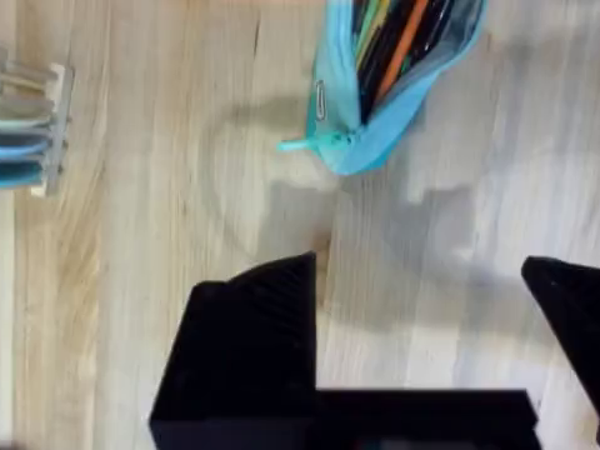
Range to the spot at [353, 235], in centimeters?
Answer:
About 44.1 centimeters
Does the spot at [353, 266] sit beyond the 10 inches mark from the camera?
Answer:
Yes
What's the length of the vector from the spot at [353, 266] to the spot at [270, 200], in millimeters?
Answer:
About 103 millimeters
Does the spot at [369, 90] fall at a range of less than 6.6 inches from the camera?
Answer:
No
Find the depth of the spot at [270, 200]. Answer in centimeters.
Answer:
About 44.4 centimeters
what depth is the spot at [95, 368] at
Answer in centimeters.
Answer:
About 48.6 centimeters
